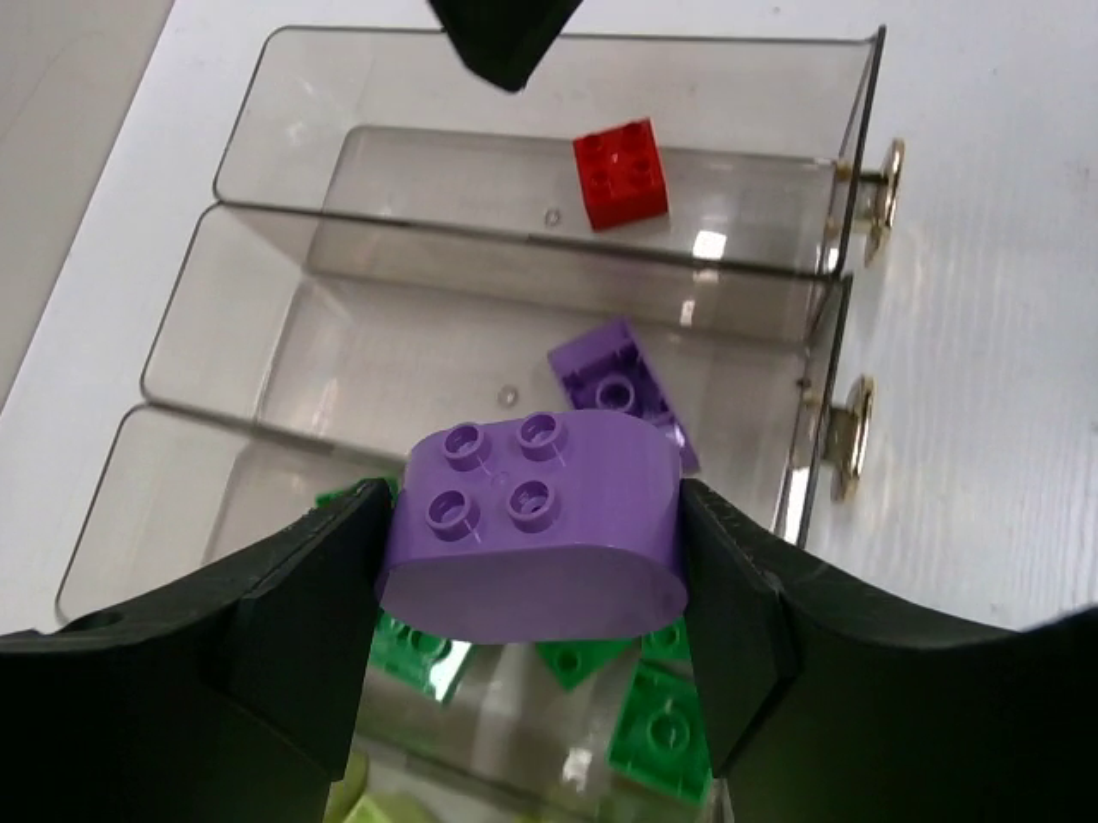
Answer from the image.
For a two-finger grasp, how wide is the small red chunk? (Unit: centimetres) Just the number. 3.1
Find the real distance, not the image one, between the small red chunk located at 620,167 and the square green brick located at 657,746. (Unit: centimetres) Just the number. 20.4
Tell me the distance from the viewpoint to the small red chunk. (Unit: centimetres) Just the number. 25.6
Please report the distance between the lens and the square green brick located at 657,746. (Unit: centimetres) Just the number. 20.5
